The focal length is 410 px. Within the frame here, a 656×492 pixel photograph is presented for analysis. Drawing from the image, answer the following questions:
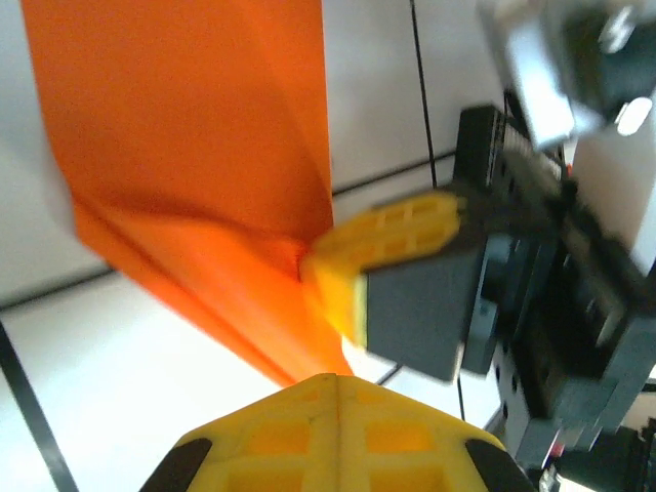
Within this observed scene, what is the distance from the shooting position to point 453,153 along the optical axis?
240mm

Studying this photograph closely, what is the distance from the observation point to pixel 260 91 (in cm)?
14.6

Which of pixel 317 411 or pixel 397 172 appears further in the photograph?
pixel 397 172

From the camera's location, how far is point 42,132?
10.3 centimetres

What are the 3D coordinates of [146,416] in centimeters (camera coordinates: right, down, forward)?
(-5.6, 5.3, 12.6)

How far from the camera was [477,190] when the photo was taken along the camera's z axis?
14.8 centimetres

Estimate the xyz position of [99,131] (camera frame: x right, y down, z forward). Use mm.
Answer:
(-63, -32, 112)

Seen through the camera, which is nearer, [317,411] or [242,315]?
[317,411]

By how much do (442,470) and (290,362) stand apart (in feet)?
0.36

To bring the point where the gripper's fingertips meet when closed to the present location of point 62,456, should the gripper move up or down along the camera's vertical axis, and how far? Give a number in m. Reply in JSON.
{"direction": "down", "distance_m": 0.023}

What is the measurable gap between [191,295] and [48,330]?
40mm

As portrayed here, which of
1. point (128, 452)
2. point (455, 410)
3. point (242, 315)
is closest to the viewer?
point (128, 452)

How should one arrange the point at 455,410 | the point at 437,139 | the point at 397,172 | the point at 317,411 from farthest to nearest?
the point at 455,410
the point at 437,139
the point at 397,172
the point at 317,411

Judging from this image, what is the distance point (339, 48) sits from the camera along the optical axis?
0.562ft

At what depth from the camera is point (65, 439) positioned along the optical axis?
0.11m

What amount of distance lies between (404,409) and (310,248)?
94 millimetres

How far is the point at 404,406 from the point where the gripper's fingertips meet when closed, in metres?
0.02

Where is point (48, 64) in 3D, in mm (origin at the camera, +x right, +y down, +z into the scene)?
(-71, -47, 103)

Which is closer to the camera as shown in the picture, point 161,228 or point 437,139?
point 161,228

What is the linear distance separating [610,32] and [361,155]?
0.11 meters

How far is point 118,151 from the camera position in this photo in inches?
4.53

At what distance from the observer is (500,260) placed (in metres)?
0.12

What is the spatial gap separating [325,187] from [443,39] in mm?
124

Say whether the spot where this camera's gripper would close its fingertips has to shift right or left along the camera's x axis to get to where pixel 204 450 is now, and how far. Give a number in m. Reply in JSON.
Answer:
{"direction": "left", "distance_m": 0.020}

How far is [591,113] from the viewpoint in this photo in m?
0.10

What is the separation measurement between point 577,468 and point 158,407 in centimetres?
37.4

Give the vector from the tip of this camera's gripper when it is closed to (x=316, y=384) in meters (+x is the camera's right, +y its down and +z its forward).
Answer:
(-0.003, -0.006, -0.009)
